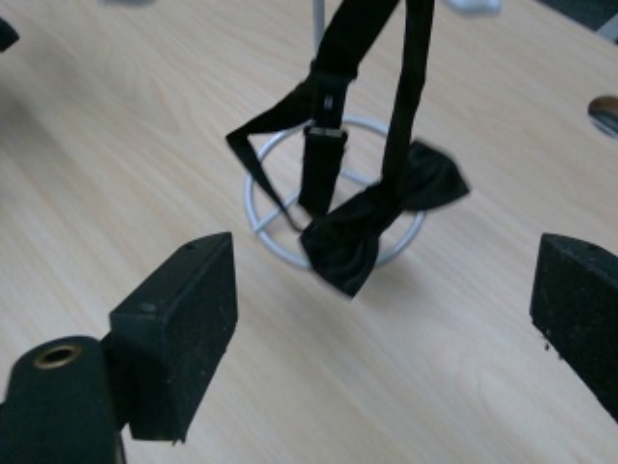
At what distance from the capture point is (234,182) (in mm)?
326

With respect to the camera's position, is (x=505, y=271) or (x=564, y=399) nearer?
(x=564, y=399)

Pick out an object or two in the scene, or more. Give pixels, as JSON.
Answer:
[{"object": "bow tie", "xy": [377, 219]}]

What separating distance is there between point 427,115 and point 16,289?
32.9 cm

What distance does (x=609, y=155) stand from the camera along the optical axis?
32.1cm

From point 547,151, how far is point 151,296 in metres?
0.34

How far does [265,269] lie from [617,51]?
384mm

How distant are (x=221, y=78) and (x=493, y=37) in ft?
0.84

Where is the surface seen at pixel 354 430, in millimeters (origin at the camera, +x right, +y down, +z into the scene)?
(27, 117, 246)

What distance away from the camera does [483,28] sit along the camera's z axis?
39.0 centimetres

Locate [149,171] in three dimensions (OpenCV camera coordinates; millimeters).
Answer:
(-122, -47, 336)

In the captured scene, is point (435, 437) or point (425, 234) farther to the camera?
point (425, 234)

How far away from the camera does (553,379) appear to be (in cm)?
25.0

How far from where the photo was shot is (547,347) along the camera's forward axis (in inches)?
10.11

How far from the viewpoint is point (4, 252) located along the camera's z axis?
1.020ft

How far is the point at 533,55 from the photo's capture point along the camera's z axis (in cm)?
37.2

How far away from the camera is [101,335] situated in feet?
0.91

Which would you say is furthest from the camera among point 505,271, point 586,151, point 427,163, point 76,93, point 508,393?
point 76,93
